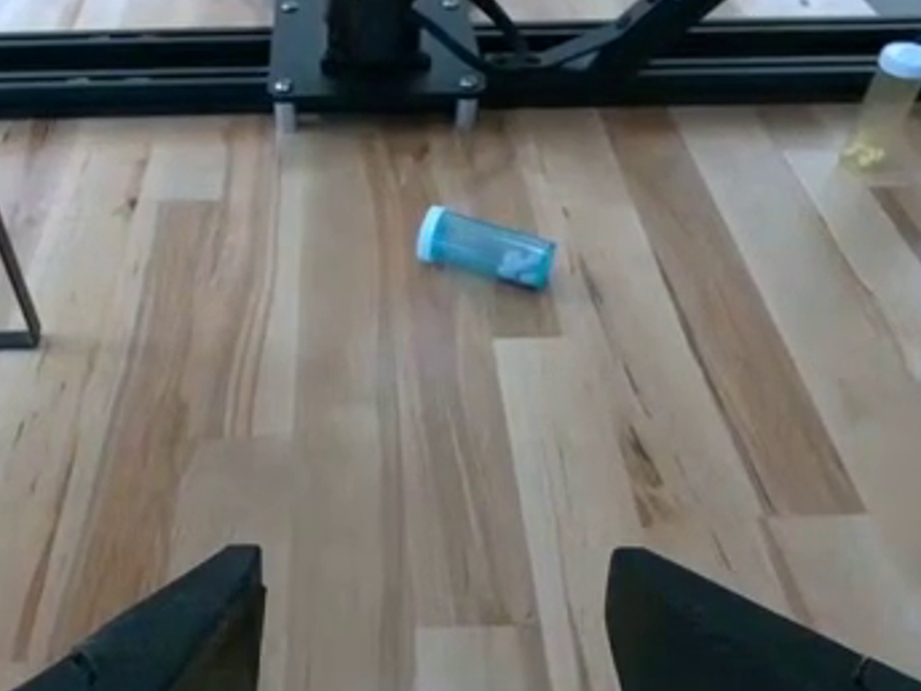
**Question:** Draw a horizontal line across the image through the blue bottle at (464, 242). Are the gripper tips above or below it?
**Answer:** The gripper tips appear below the blue bottle at (464, 242) in the image.

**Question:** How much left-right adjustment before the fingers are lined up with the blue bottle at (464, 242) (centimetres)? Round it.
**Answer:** It comes to 3 centimetres right.

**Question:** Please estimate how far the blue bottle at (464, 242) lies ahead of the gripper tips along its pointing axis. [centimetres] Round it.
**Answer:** 32 centimetres forward.

